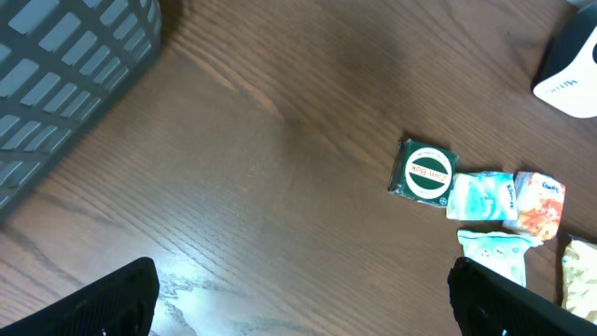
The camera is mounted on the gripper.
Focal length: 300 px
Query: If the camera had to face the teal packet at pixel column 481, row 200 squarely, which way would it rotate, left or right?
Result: right
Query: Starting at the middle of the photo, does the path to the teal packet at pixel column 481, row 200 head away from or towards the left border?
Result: away from
